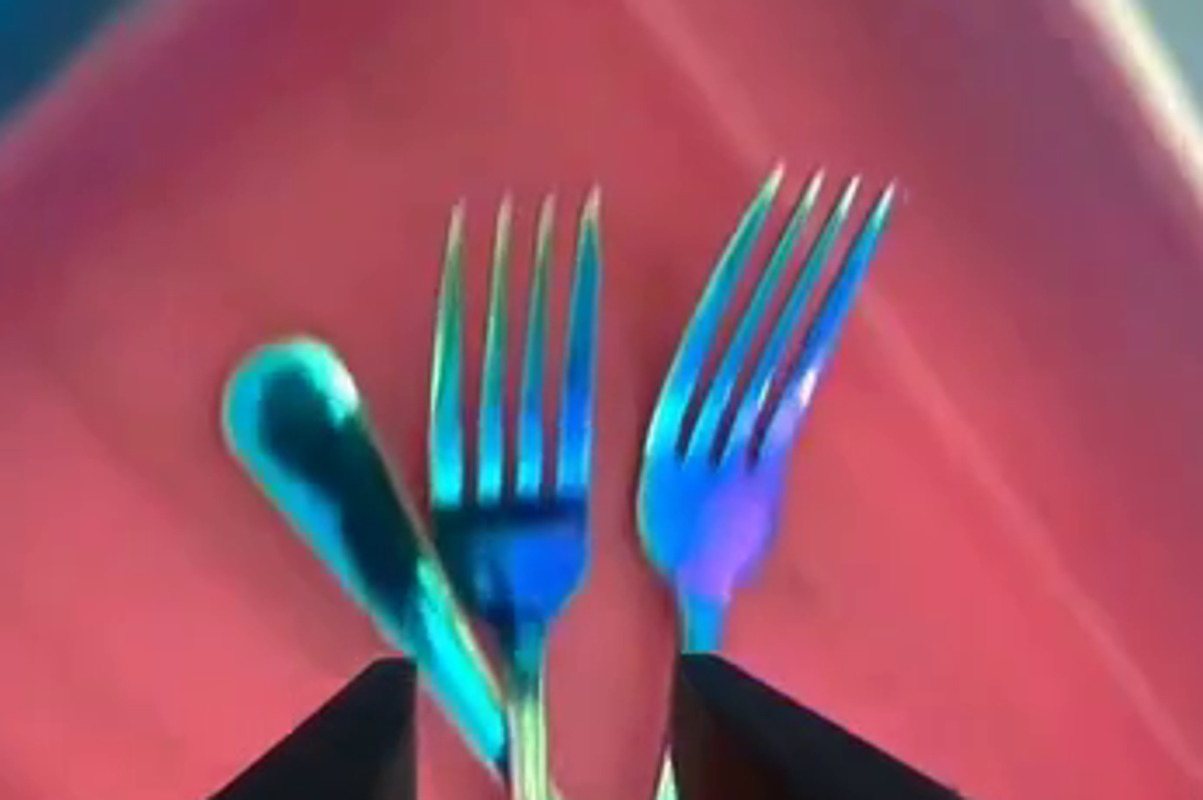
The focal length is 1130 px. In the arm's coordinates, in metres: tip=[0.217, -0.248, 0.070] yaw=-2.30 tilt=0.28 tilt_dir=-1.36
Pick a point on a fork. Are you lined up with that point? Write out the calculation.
Fork: at (711, 481)
Spot straight below the gripper: (447, 566)
Gap right in the image ≈ 0.043 m
Gap up in the image ≈ 0.012 m
Image right, in the arm's axes = (cos(yaw), sin(yaw)) = (cos(-2.30), sin(-2.30)) = (-0.666, -0.746)
Image up, in the arm's axes = (-sin(yaw), cos(yaw)) = (0.746, -0.666)
Move = gap right · image right + gap up · image up = 0.043 · (-0.666, -0.746) + 0.012 · (0.746, -0.666) = (-0.020, -0.040) m
Target = tip + move = (0.217, -0.248) + (-0.020, -0.040) = (0.197, -0.288) m
Distance to move = √((-0.020)² + (-0.040)²) = 0.045 m
Lined up (within 0.02 m)? 0.045 ≥ 0.02, so no
